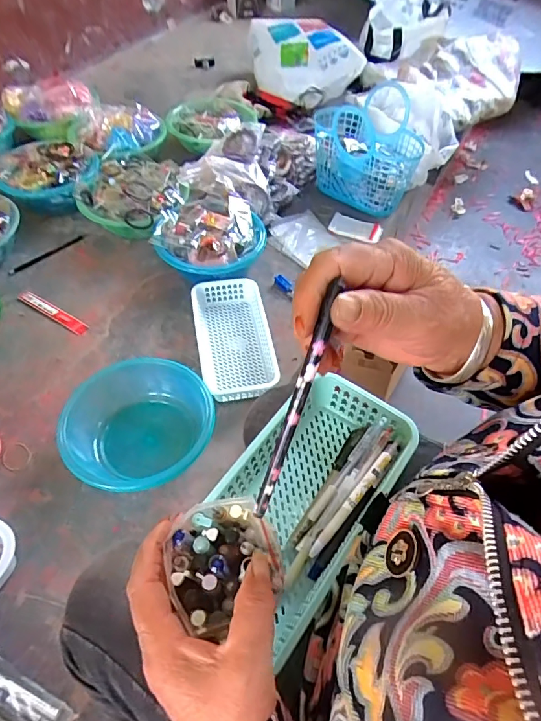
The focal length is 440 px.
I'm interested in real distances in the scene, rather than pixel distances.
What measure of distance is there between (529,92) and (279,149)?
1.29m

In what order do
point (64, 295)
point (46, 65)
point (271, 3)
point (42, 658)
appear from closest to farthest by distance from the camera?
point (42, 658) < point (64, 295) < point (46, 65) < point (271, 3)

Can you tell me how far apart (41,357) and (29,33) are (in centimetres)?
125.5

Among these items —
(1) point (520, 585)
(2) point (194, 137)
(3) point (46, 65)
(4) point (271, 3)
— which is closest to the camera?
(1) point (520, 585)

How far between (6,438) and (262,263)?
59.2cm

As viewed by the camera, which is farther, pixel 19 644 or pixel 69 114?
pixel 69 114

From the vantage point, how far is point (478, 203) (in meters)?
1.53

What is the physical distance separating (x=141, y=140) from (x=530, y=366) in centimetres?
120.9

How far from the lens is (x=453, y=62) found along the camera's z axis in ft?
4.98

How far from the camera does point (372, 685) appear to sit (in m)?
0.18

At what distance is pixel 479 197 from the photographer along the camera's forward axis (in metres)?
1.55

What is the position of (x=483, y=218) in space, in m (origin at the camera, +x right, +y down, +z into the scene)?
(0.721, -0.474, 1.486)

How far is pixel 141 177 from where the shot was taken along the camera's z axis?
1.07 meters

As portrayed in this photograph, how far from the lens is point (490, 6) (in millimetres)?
1917

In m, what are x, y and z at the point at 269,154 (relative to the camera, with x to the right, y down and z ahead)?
(0.003, -0.514, 1.160)

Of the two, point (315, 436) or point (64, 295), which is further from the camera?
point (64, 295)

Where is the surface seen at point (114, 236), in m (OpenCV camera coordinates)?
(-0.358, -0.282, 1.077)

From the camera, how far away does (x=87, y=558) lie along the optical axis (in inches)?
25.04

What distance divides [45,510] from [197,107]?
1.24 meters

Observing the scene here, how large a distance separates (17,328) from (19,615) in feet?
1.75

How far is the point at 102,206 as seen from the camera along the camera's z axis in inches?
40.72

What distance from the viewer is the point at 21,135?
52.65 inches
